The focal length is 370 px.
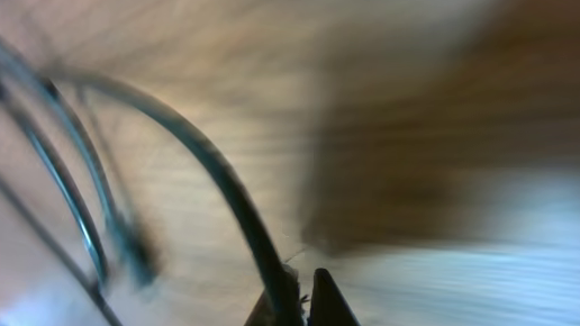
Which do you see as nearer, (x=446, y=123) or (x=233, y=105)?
(x=446, y=123)

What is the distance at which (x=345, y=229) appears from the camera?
3.73 inches

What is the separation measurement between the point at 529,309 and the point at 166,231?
0.390 feet

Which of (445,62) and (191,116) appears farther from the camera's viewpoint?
(191,116)

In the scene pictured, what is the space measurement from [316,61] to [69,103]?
9.4 cm

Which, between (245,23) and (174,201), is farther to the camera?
(174,201)

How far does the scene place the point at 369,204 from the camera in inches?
3.37

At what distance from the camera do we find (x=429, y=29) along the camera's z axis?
2.29 inches

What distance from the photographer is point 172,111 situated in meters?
0.101

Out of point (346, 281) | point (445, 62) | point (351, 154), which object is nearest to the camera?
point (445, 62)

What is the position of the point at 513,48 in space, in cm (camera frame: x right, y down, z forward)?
(3.5, -1.8, 5.4)

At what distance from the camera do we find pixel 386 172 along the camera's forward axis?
0.257ft

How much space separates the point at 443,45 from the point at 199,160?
7.3cm

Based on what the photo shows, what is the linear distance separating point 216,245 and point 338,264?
48 millimetres

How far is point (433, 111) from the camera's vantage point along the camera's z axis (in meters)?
0.066

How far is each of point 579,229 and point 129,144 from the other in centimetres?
12.0

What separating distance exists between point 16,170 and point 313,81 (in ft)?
0.564

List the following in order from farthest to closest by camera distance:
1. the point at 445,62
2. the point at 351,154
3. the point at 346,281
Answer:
1. the point at 346,281
2. the point at 351,154
3. the point at 445,62

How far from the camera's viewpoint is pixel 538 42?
52mm

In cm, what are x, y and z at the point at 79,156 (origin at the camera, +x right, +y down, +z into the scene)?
(-7.9, -0.2, 14.1)

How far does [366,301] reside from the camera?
0.109 meters

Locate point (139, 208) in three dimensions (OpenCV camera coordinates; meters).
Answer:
(-0.057, 0.017, 0.142)

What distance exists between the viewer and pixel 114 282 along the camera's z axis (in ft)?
0.677
